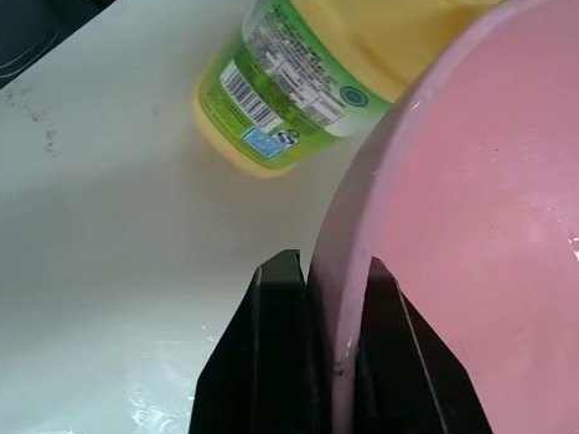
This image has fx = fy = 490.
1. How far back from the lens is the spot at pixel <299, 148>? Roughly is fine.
It's roughly 19 cm from the lens.
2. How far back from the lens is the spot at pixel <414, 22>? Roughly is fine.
It's roughly 12 cm from the lens.
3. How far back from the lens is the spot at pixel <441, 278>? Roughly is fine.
It's roughly 13 cm from the lens.
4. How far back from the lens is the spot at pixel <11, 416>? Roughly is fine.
It's roughly 19 cm from the lens.
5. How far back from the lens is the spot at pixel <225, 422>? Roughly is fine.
It's roughly 6 cm from the lens.
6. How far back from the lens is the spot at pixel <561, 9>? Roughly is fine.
It's roughly 8 cm from the lens.
